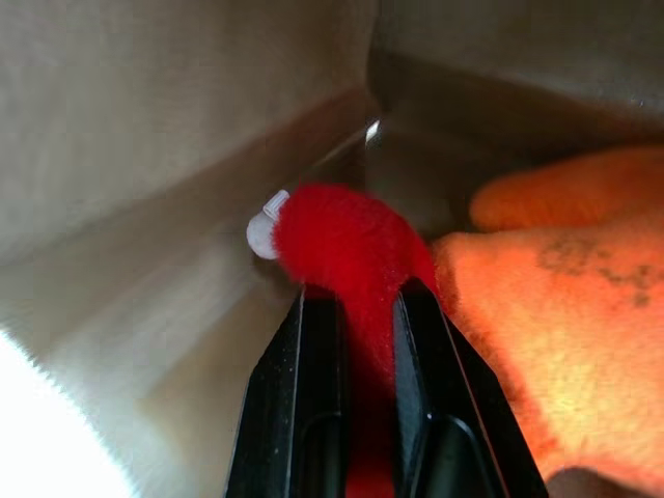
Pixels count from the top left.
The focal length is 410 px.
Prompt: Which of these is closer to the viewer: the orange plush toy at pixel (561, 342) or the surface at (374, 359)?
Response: the surface at (374, 359)

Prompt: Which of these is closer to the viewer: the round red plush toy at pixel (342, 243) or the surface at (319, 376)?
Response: the surface at (319, 376)

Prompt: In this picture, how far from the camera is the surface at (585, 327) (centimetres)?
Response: 9.4 centimetres

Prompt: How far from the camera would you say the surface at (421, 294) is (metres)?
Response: 0.082 metres

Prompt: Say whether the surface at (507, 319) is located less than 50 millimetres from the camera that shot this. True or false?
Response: false

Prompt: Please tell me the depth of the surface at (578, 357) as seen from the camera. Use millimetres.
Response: 93 millimetres

